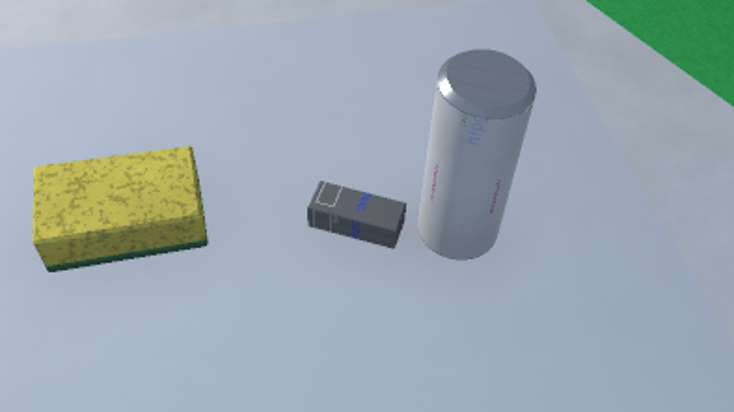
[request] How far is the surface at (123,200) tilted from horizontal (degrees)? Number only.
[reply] 0
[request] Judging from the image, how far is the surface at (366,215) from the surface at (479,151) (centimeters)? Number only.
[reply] 10.4
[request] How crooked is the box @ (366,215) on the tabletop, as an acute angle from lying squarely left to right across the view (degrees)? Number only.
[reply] 17
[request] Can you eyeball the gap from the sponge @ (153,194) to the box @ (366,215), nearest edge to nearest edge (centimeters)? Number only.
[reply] 6.2
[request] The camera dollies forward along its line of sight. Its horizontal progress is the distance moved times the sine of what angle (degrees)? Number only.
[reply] 39
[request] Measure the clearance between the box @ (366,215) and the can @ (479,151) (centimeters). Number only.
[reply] 0.9
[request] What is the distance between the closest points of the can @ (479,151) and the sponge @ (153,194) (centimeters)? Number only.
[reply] 13.2
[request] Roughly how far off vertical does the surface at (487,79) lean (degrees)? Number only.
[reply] 90
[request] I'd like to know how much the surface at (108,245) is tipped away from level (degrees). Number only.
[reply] 89
